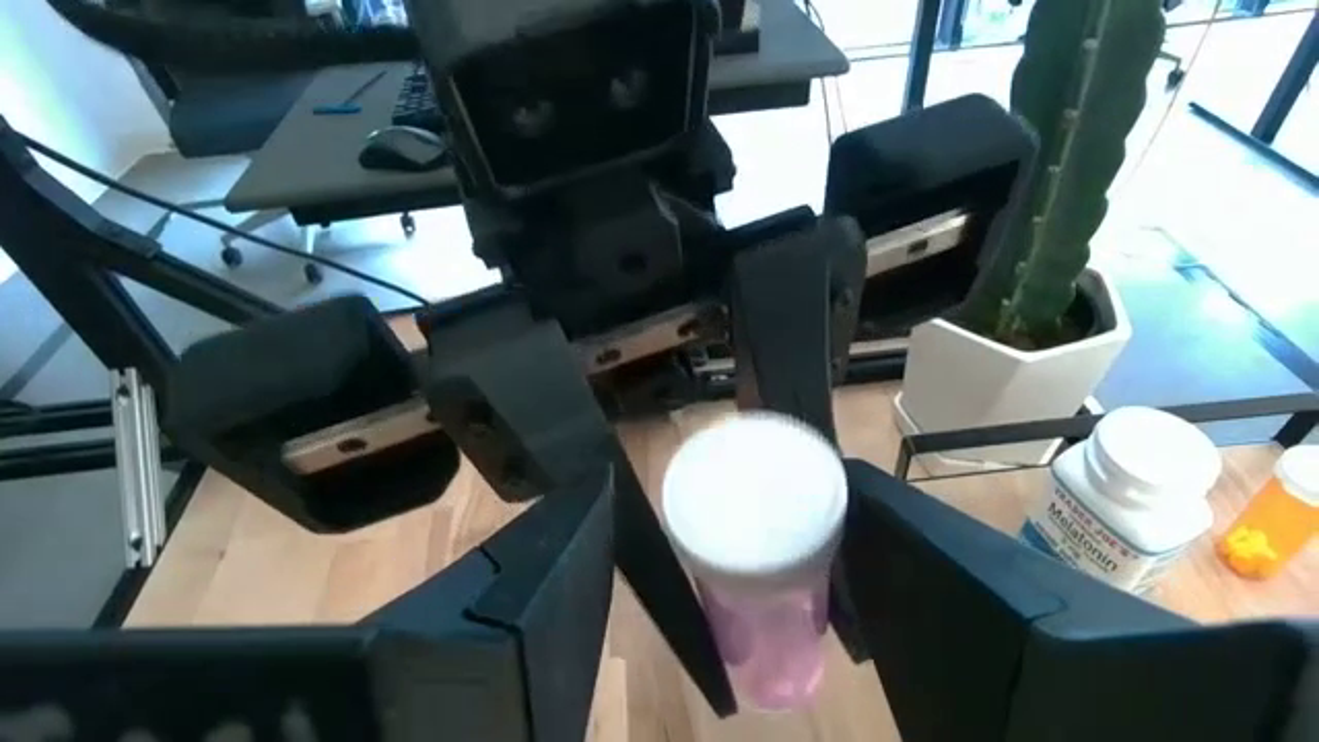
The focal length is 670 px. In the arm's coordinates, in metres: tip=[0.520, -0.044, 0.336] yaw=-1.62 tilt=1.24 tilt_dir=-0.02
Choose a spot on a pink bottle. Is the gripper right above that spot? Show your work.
Pink bottle: at (753, 477)
Where the gripper would land: (739, 486)
Offset right in the picture ≈ 0.001 m
Offset up in the picture ≈ -0.007 m
Picture right, in the arm's axes = (cos(yaw), sin(yaw)) = (cos(-1.62), sin(-1.62)) = (-0.049, -0.999)
Picture up, in the arm's axes = (-sin(yaw), cos(yaw)) = (0.999, -0.049)
Move = offset right · picture right + offset up · picture up = 0.001 · (-0.049, -0.999) + (-0.007) · (0.999, -0.049) = (-0.007, -0.001) m
Target = tip + move = (0.520, -0.044) + (-0.007, -0.001) = (0.513, -0.045) m
Length of the move = √((-0.007)² + (-0.001)²) = 0.007 m
Lined up (within 0.02 m)? 0.007 < 0.02, so yes
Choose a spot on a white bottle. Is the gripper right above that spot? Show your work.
White bottle: at (1120, 516)
Where the gripper would land: (739, 486)
Offset right in the picture ≈ 0.145 m
Offset up in the picture ≈ 0.083 m (measured parallel to the ground, though from here the point appears below the landing spot)
Picture right, in the arm's axes = (cos(yaw), sin(yaw)) = (cos(-1.62), sin(-1.62)) = (-0.049, -0.999)
Picture up, in the arm's axes = (-sin(yaw), cos(yaw)) = (0.999, -0.049)
Move = offset right · picture right + offset up · picture up = 0.145 · (-0.049, -0.999) + 0.083 · (0.999, -0.049) = (0.076, -0.149) m
Target = tip + move = (0.520, -0.044) + (0.076, -0.149) = (0.596, -0.193) m
Length of the move = √(0.076² + (-0.149)²) = 0.167 m
Lined up (within 0.02 m)? 0.167 ≥ 0.02, so no
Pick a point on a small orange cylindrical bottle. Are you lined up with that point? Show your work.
Small orange cylindrical bottle: at (1274, 526)
Where the gripper would land: (739, 486)
Offset right in the picture ≈ 0.222 m
Offset up in the picture ≈ 0.096 m (measured parallel to the ground, though from here the point appears below the landing spot)
Picture right, in the arm's axes = (cos(yaw), sin(yaw)) = (cos(-1.62), sin(-1.62)) = (-0.049, -0.999)
Picture up, in the arm's axes = (-sin(yaw), cos(yaw)) = (0.999, -0.049)
Move = offset right · picture right + offset up · picture up = 0.222 · (-0.049, -0.999) + 0.096 · (0.999, -0.049) = (0.085, -0.226) m
Target = tip + move = (0.520, -0.044) + (0.085, -0.226) = (0.605, -0.270) m
Length of the move = √(0.085² + (-0.226)²) = 0.241 m
Lined up (within 0.02 m)? 0.241 ≥ 0.02, so no
